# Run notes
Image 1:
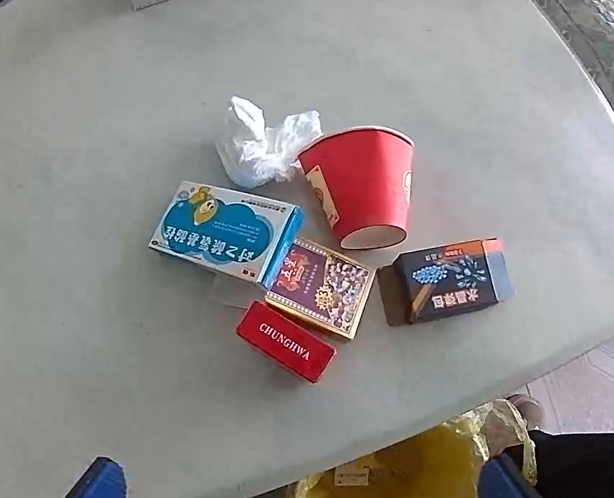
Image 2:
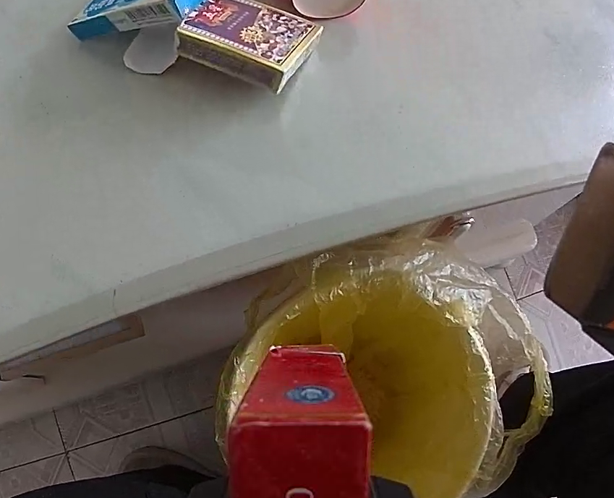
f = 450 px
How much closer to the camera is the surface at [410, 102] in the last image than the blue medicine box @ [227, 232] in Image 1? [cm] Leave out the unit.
5
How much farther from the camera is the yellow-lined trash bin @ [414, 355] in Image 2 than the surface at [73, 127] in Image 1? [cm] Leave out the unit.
6
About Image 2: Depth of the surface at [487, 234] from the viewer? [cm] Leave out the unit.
62
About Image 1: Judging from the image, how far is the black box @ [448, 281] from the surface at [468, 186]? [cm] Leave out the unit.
11
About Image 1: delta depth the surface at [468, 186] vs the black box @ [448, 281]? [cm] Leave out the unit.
6
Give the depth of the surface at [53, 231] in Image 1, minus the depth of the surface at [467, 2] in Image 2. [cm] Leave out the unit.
5
